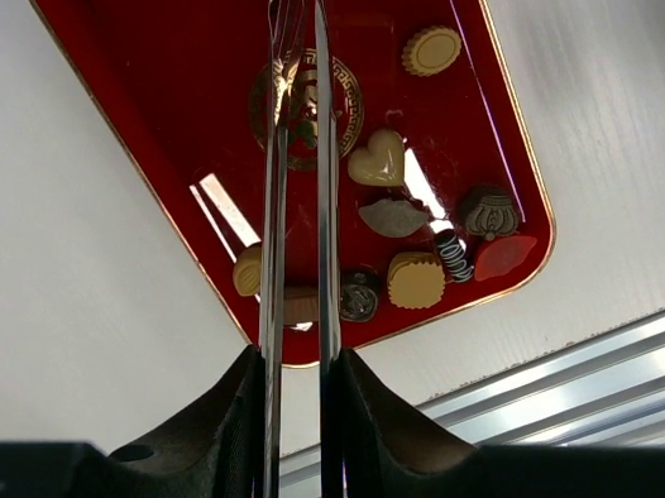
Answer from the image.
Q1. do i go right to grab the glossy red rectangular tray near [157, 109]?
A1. No

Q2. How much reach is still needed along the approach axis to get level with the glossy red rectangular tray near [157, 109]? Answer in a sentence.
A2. Projected onto the approach axis, the distance from the fingertips to the glossy red rectangular tray near [157, 109] comes to 145 millimetres.

